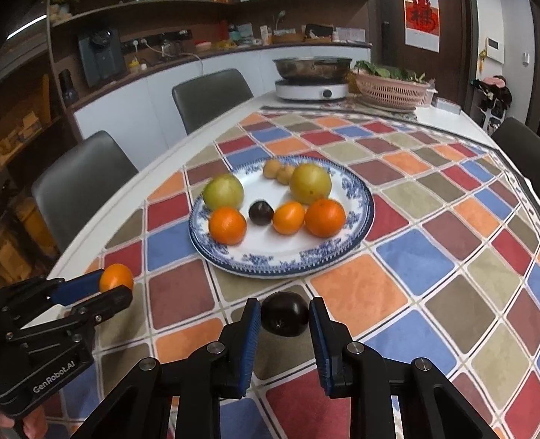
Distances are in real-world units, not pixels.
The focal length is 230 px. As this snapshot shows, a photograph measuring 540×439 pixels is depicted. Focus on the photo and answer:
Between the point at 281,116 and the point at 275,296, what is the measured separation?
545mm

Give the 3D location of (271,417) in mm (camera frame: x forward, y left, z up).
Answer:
(116, 1, -136)

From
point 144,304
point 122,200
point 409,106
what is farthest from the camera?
point 409,106

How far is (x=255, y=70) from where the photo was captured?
1.54m

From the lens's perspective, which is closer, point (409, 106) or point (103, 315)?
point (103, 315)

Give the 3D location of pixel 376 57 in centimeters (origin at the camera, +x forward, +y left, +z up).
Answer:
(141.5, -84.5, 138.7)

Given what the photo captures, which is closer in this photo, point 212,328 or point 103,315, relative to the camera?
point 103,315

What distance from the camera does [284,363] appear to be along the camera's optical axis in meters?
0.15

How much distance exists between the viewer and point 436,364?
0.386ft

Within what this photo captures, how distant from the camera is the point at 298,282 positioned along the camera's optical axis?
0.20 m

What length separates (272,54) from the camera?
60.82 inches

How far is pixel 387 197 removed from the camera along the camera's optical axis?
0.27 metres

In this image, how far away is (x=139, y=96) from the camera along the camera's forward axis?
815 mm

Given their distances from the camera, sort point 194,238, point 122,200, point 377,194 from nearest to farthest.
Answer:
point 194,238
point 377,194
point 122,200

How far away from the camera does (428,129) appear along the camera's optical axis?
0.46 m

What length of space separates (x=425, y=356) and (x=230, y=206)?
9.61 inches

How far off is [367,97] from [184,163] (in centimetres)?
54.4

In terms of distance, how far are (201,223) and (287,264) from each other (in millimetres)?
119

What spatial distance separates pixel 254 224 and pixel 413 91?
58.0 centimetres

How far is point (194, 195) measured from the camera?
1.088 ft

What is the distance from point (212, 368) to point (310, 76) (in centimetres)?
73.3

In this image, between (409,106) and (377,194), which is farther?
(409,106)

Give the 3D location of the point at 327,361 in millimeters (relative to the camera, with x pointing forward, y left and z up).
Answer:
(64, -19, -47)
